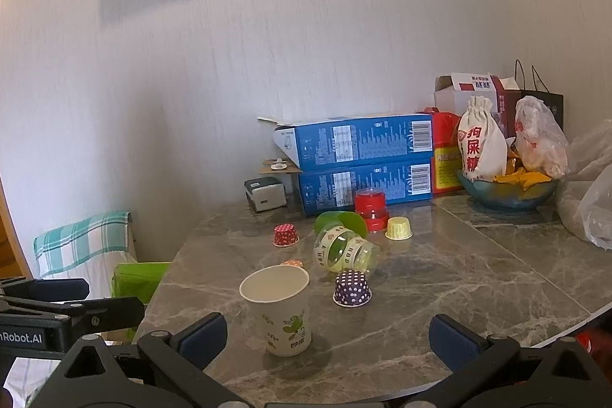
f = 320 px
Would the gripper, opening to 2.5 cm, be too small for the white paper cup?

Yes

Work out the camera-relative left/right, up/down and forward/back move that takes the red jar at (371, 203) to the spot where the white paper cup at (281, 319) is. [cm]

Left by 12.5 cm; down by 14.7 cm; back by 29.1 cm

